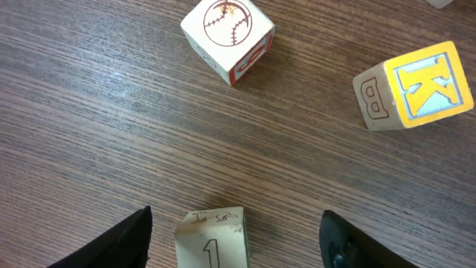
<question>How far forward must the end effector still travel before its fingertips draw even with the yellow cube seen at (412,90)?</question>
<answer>It's 2.7 centimeters.</answer>
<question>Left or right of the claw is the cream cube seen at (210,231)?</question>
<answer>Left, judging by the image.</answer>
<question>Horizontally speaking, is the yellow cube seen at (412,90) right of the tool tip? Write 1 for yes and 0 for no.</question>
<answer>1</answer>
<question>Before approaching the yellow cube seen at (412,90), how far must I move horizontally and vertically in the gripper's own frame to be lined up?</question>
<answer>Move 7.4 centimeters to the right and 4.6 centimeters up.</answer>
